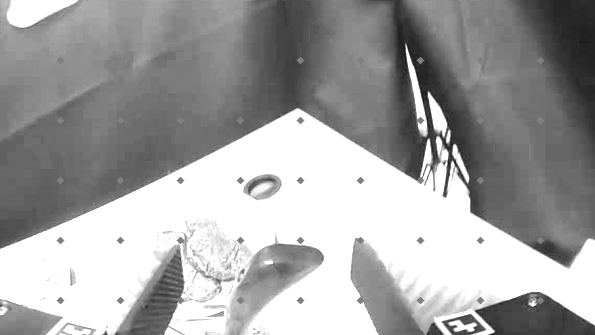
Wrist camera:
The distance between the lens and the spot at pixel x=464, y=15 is 51.9 centimeters.
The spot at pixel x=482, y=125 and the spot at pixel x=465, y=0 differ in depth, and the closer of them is the spot at pixel x=465, y=0.
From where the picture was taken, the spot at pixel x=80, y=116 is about 49.0 centimeters away.
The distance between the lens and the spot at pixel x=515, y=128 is 57.0 centimeters.
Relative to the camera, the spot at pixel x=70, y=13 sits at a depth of 41.0 centimeters.
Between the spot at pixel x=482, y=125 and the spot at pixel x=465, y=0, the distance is 27.9 centimeters.
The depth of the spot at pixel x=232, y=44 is 56.8 centimeters.
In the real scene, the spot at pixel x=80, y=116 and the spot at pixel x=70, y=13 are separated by 20.7 centimeters, point to point.
